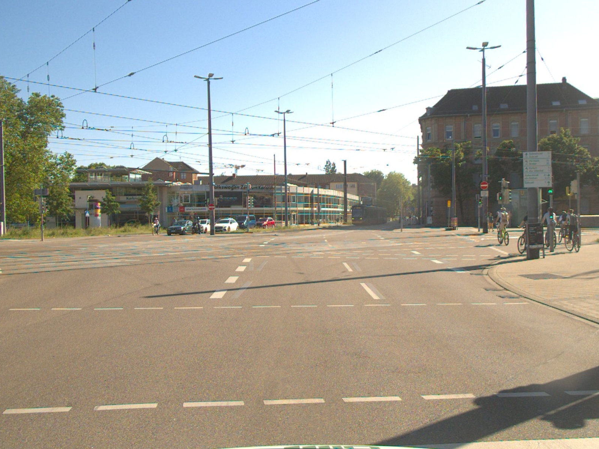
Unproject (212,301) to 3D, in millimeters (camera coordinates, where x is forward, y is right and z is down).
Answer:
(11762, -1691, 1422)

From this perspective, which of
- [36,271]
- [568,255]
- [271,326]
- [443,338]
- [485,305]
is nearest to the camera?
[443,338]

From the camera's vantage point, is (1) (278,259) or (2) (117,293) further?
(1) (278,259)

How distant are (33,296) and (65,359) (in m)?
6.07

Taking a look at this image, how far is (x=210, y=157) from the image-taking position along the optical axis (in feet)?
180

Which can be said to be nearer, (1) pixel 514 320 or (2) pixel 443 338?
(2) pixel 443 338

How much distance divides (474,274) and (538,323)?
8250 mm

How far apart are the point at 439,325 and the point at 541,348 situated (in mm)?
1807

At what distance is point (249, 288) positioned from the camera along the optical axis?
13.8 metres

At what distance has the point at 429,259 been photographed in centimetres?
2231

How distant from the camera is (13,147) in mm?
66582

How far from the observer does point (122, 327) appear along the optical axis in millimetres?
8788

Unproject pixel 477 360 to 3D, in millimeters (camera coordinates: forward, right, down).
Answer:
(6700, 1970, 1440)

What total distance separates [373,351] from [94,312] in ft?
17.5

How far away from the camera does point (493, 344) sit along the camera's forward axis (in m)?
7.62

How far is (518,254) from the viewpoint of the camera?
79.0 feet

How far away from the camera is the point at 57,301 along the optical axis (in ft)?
38.2

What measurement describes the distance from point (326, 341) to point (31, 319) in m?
4.69

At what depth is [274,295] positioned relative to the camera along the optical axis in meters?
12.7

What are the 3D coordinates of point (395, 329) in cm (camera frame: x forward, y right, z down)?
(870, 139, 143)

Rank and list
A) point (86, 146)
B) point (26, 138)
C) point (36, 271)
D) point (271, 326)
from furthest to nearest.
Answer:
point (26, 138) > point (86, 146) > point (36, 271) > point (271, 326)

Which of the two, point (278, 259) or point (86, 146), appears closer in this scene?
point (278, 259)

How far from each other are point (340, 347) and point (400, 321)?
7.35 ft
